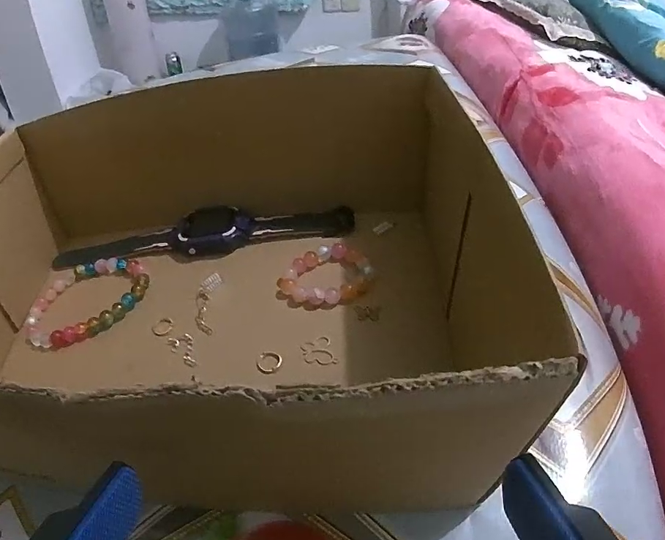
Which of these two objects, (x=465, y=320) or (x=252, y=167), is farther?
(x=252, y=167)

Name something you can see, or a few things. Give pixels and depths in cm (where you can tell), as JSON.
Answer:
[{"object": "open cardboard box", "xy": [213, 443], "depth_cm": 11.9}, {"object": "large multicolour bead bracelet", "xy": [89, 305]}, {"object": "small pink bead bracelet", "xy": [327, 279]}, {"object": "dark watch", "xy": [206, 232], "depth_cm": 30.0}, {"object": "thin chain", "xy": [195, 325]}]

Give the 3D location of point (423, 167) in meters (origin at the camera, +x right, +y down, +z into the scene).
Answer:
(0.062, -0.071, 0.300)

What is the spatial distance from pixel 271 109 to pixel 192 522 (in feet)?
0.787

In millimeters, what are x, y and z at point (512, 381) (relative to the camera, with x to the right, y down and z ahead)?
(42, 25, 97)

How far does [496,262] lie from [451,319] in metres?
0.079

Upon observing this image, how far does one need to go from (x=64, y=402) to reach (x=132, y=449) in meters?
0.034

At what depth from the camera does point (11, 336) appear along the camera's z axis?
0.842 ft

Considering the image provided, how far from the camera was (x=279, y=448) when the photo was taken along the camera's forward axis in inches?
4.77

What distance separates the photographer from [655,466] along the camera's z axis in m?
0.212

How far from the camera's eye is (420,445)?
0.120 meters

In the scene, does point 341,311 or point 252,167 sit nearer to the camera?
point 341,311

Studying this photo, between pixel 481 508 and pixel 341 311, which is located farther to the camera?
pixel 341 311

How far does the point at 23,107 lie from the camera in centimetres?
157.7

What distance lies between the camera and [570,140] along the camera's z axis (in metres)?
0.382

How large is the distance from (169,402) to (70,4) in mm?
2258

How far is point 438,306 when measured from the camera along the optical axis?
260 millimetres

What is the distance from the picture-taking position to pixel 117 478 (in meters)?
0.088
